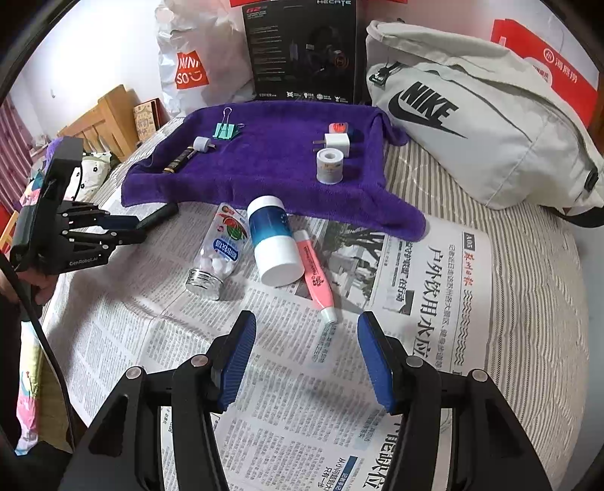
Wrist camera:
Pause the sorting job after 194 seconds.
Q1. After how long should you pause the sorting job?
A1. I should pause it after 194 seconds.

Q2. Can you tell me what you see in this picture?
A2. I see a bed covered with newspaper and a purple towel, with small items laid out on them, bags and a black box behind, and a second gripper on the left.

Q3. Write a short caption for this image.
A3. Small household items laid out on a bed in front of two grippers.

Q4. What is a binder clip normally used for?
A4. Holding sheets of paper together

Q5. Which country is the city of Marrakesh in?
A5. Morocco

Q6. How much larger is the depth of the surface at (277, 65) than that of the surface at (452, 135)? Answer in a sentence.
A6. Taking the surface at (452, 135) as the reference, the surface at (277, 65) is farther away by 4.5 inches.

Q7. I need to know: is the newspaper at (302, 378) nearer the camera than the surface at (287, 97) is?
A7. yes

